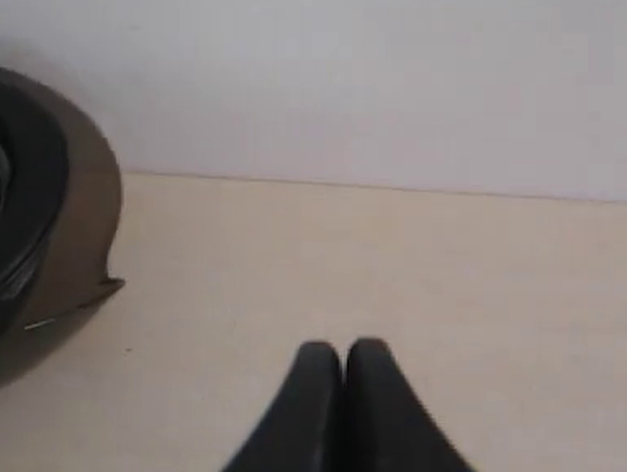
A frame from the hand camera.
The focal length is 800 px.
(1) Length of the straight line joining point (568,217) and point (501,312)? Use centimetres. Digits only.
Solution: 10.8
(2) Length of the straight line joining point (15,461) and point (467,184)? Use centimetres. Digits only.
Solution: 34.3
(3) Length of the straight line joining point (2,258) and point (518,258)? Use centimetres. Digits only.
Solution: 33.4
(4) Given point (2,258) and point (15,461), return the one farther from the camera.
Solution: point (15,461)
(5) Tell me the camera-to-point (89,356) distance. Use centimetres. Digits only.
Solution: 50.0
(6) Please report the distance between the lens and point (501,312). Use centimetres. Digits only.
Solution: 52.5
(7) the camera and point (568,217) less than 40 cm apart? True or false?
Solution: false
